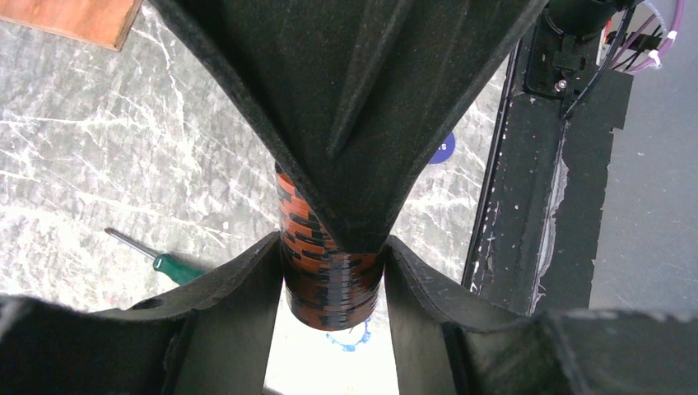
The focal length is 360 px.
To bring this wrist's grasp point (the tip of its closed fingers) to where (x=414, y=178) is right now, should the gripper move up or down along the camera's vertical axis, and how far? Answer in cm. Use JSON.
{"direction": "up", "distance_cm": 2.3}

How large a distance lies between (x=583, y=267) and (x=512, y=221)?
82mm

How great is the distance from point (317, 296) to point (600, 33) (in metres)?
0.45

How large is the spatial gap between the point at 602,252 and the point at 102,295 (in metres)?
0.53

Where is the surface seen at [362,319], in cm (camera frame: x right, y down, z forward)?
(0.6, 4.7, 13.9)

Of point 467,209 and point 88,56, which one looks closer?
point 467,209

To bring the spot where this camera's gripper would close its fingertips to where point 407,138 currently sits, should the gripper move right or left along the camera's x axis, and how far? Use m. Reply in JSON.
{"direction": "right", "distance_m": 0.020}

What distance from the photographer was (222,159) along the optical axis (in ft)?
1.30

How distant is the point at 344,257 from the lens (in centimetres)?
11.3

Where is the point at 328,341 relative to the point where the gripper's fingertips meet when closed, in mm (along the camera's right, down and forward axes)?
(-13, 127, 211)

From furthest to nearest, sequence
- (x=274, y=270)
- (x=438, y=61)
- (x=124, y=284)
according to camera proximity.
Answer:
(x=124, y=284), (x=274, y=270), (x=438, y=61)

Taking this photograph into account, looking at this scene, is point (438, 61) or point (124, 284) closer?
point (438, 61)

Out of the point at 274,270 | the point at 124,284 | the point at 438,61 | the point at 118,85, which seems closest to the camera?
the point at 438,61

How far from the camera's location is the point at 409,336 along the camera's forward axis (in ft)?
0.28

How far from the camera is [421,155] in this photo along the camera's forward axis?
0.278ft

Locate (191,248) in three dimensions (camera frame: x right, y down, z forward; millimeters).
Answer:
(-168, 52, 380)

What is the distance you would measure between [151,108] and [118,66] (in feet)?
0.23

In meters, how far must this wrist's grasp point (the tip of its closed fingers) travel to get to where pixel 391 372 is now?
0.26

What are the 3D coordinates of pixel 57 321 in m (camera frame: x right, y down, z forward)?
(-0.031, 0.013, 0.037)

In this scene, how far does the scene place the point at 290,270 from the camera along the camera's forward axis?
124mm

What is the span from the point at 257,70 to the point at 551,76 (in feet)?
1.38

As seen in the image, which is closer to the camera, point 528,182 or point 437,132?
point 437,132

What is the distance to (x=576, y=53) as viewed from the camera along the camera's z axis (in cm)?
39.1

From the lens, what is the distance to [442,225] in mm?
375

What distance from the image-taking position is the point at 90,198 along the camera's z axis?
0.39m

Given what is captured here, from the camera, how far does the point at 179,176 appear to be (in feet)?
1.29
